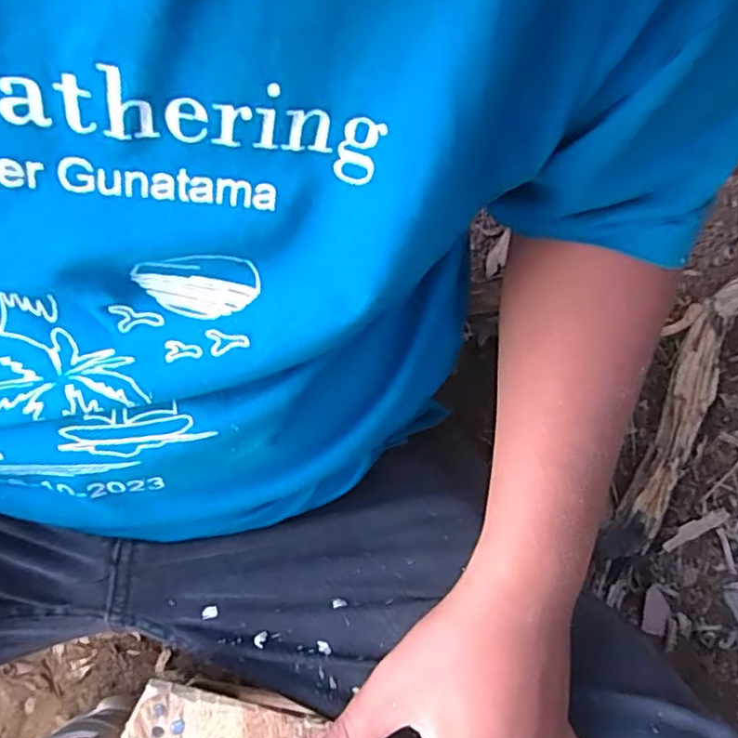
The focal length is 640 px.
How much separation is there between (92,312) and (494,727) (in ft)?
0.73

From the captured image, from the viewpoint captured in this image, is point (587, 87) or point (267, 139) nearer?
point (267, 139)

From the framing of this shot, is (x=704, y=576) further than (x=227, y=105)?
Yes

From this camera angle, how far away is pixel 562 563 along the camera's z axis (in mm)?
262

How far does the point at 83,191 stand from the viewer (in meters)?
0.21

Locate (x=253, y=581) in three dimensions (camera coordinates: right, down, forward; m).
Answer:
(-0.064, 0.120, 0.339)

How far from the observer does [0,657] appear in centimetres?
35.0

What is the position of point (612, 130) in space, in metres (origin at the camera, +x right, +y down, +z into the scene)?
(0.086, -0.079, 0.240)

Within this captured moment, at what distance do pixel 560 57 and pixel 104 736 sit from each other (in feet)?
1.52

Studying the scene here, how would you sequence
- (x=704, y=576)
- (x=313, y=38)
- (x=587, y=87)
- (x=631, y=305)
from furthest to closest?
(x=704, y=576) → (x=631, y=305) → (x=587, y=87) → (x=313, y=38)

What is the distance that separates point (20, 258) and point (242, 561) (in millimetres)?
187

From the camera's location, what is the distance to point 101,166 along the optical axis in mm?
206

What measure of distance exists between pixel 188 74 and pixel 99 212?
0.05m

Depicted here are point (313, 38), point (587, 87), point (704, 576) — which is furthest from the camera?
point (704, 576)

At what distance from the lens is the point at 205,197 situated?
21.3cm

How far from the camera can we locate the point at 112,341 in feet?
0.79

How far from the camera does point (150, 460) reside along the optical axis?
0.25 meters

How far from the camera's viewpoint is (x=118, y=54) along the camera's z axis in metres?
0.18

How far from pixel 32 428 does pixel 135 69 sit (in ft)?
0.43

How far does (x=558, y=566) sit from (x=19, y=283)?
0.23 metres

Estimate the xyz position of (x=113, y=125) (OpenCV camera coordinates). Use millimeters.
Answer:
(-69, -63, 197)

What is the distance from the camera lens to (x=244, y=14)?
179mm

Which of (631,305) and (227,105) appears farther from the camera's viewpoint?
(631,305)
